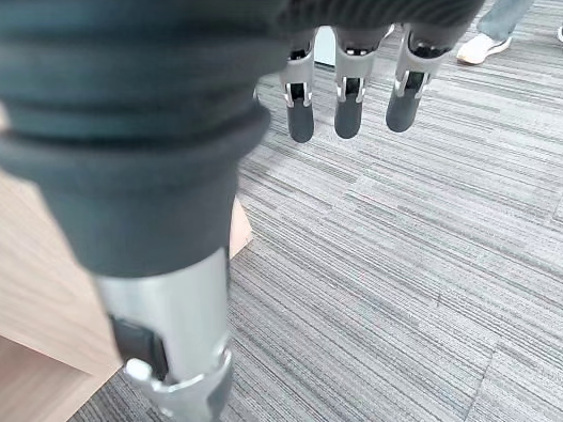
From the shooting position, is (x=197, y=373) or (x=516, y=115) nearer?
(x=197, y=373)

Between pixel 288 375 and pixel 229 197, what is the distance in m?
0.619

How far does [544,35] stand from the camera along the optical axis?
52.32 inches

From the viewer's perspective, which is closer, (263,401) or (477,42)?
(263,401)

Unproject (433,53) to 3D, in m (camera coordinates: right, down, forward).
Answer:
(0.055, -0.056, 0.126)

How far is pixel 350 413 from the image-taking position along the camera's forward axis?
1.813ft

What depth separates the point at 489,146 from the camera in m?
0.955

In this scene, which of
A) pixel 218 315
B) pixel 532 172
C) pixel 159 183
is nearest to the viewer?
pixel 159 183

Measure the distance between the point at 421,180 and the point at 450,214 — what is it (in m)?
0.132

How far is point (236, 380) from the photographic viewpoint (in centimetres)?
61.1

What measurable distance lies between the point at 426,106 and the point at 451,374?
85.2cm

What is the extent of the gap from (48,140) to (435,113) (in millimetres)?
1200

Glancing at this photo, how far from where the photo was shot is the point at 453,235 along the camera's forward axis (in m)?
0.770

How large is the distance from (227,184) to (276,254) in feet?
2.450

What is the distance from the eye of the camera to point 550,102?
1.050 meters

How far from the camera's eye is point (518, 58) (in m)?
1.240

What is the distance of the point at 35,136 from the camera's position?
0.053m

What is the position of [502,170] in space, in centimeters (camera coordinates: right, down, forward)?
(57.0, -10.3, 88.8)

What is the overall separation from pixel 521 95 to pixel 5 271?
1.353 m

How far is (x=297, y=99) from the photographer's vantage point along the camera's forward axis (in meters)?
0.164

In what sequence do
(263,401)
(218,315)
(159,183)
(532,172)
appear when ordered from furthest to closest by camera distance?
(532,172) → (263,401) → (218,315) → (159,183)

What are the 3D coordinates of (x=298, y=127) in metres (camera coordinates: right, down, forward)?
(0.009, -0.043, 0.180)

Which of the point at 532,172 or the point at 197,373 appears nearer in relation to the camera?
the point at 197,373
